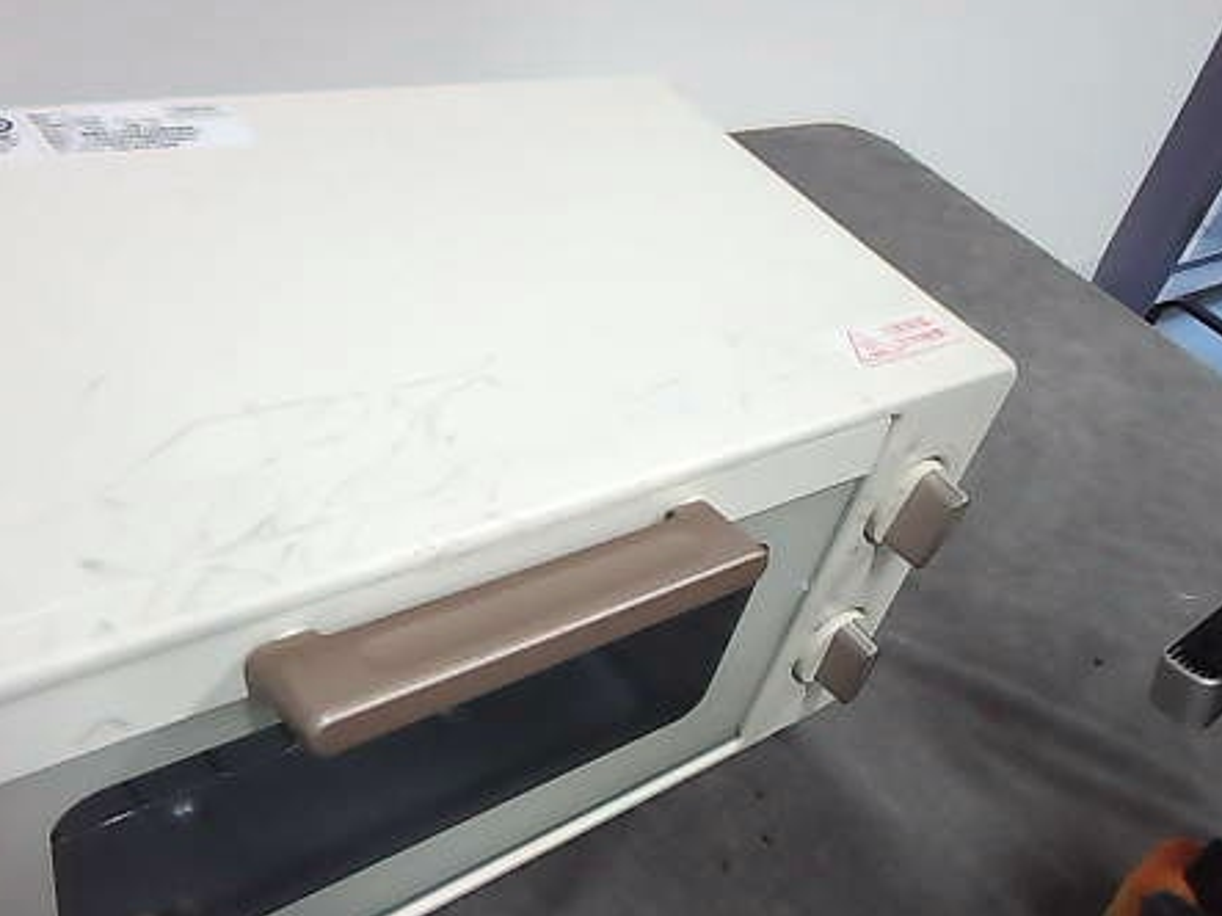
the handle camera depth:
29 cm
the oven depth value:
31 cm
